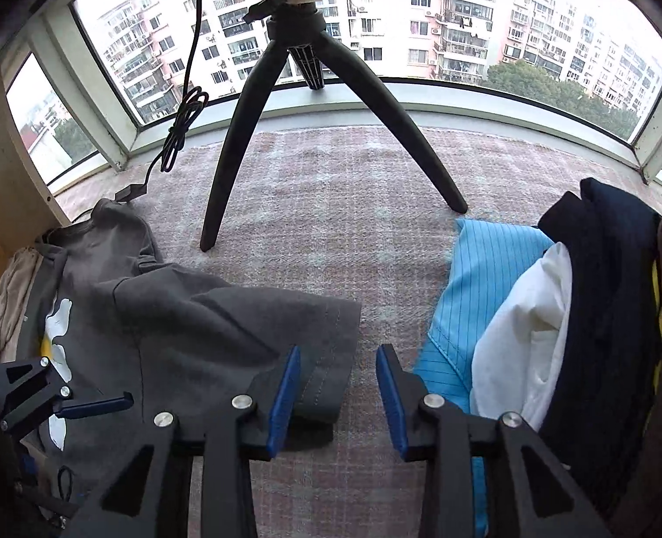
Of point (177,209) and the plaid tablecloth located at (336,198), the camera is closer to the plaid tablecloth located at (336,198).
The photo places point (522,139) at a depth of 8.3 in.
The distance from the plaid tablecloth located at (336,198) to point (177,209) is 6.5 in.
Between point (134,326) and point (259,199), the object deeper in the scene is point (259,199).
